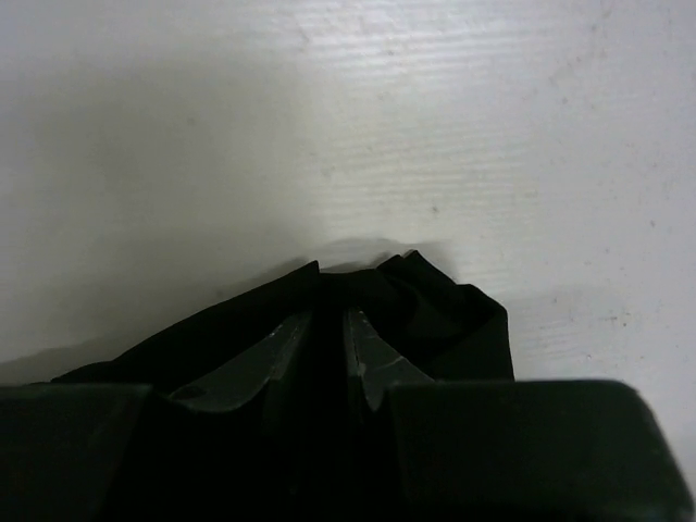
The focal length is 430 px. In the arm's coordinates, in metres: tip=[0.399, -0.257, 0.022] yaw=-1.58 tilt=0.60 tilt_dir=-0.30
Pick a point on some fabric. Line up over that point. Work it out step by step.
Fabric: at (435, 310)
Where the gripper would land: (334, 313)
Gap right in the picture ≈ 0.037 m
Gap up in the picture ≈ -0.001 m
Picture right, in the arm's axes = (cos(yaw), sin(yaw)) = (cos(-1.58), sin(-1.58)) = (-0.009, -1.000)
Picture up, in the arm's axes = (-sin(yaw), cos(yaw)) = (1.000, -0.009)
Move = gap right * picture right + gap up * picture up = 0.037 * (-0.009, -1.000) + (-0.001) * (1.000, -0.009) = (-0.001, -0.037) m
Goal = tip + move = (0.399, -0.257) + (-0.001, -0.037) = (0.398, -0.294) m
Distance to move = sqrt((-0.001)^2 + (-0.037)^2) = 0.037 m
Lined up already (within 0.02 m)? 0.037 >= 0.02, so no
